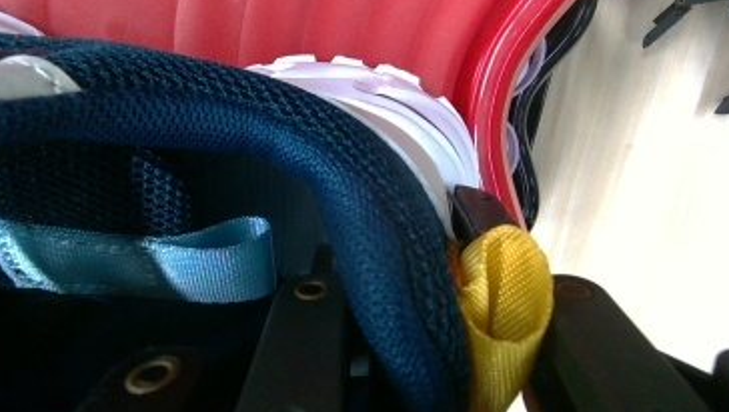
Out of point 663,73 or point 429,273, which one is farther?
point 663,73

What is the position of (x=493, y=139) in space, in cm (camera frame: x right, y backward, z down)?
(4.6, -15.4, -2.4)

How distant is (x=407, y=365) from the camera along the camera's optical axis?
0.064m

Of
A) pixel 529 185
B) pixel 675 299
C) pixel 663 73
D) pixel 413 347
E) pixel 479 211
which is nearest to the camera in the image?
pixel 413 347

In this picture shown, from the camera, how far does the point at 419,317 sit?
0.214ft

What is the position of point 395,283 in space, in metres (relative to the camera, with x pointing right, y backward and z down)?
(0.005, -0.065, 0.011)

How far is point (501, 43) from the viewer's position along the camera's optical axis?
0.478 ft

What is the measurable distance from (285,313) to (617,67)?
432mm

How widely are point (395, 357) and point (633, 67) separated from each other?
43.1 cm

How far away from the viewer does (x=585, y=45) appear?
1.303 feet

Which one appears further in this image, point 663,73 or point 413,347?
point 663,73

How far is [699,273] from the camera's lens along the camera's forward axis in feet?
1.319

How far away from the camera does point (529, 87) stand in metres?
0.314

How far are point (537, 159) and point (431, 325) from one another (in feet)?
1.339

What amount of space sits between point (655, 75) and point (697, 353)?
0.273 meters

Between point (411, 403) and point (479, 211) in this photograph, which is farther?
point (479, 211)

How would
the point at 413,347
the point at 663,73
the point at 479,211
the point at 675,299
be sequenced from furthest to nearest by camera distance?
the point at 675,299 → the point at 663,73 → the point at 479,211 → the point at 413,347

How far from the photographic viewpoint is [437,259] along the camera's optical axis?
69 mm

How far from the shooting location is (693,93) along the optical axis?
375 mm

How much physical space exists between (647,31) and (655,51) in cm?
1.9

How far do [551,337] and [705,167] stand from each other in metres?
0.429

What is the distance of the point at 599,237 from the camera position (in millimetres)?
428

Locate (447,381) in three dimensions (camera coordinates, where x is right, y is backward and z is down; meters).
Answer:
(0.013, -0.066, 0.026)
